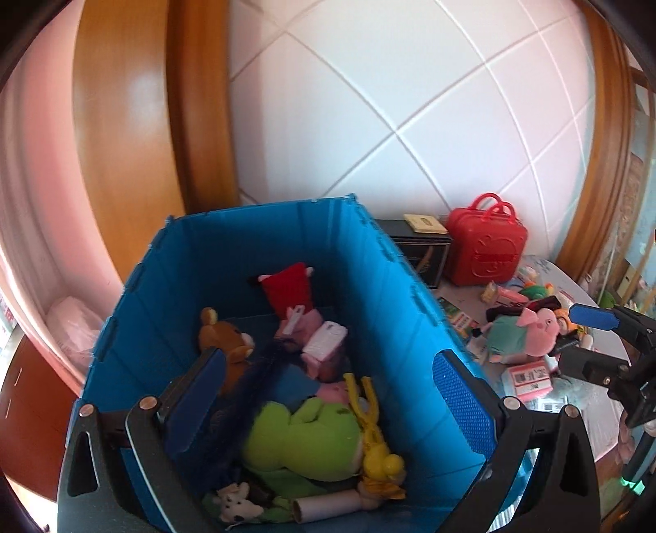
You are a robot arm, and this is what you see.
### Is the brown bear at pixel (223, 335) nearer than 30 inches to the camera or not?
Yes

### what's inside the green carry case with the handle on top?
the case is red, and it looks closed

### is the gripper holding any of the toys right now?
no, its jaws are open and don't seem to be gripping any toy.

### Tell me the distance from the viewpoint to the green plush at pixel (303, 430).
12.3 inches

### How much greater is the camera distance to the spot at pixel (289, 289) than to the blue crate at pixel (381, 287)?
6.5 inches

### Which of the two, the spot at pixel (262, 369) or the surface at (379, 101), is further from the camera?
The surface at (379, 101)

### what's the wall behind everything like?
white with a diamond pattern

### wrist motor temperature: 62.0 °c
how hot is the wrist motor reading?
62.0 °c

